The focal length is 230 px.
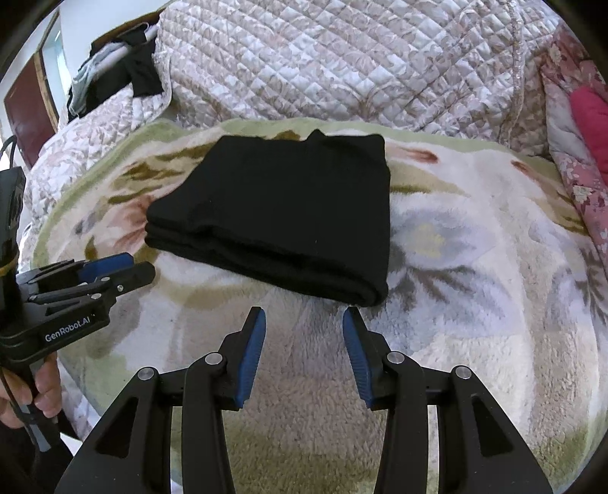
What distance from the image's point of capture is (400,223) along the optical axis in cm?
18.2

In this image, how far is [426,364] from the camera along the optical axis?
0.346 ft

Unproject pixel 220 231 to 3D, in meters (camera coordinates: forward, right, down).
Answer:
(0.148, -0.054, -0.015)

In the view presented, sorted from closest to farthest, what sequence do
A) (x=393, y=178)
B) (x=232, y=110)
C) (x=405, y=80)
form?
(x=393, y=178), (x=405, y=80), (x=232, y=110)

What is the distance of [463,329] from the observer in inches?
4.42

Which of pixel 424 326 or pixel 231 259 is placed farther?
pixel 231 259

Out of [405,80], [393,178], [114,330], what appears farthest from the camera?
[405,80]

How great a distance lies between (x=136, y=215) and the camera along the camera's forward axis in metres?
0.267

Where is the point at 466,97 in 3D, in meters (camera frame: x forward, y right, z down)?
(0.260, 0.286, -0.274)

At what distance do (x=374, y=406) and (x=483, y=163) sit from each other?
32.5cm

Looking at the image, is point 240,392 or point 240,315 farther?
point 240,315

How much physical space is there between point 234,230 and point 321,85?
1.171ft

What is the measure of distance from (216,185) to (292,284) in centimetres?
12.6

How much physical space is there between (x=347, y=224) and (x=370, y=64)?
0.343m

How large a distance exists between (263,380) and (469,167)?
0.323m

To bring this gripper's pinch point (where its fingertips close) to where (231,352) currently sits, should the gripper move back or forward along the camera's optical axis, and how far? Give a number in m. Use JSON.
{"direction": "back", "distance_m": 0.049}

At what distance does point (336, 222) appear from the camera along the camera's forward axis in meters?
0.152

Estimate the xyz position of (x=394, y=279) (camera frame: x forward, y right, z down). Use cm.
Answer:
(15.0, 6.3, 1.6)

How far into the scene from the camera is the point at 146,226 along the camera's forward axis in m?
0.181

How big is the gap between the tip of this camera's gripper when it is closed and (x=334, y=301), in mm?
24

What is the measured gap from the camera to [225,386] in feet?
0.213

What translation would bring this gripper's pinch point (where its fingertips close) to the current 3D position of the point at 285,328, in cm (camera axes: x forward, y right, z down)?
(0.4, -1.1, 0.7)

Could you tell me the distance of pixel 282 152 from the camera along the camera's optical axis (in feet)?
0.765

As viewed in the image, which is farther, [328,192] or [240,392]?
[328,192]

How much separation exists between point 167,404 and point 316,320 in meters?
0.095

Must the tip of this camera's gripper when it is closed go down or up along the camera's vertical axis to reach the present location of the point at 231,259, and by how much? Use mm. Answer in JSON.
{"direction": "up", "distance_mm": 34}

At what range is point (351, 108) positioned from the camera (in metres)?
0.350
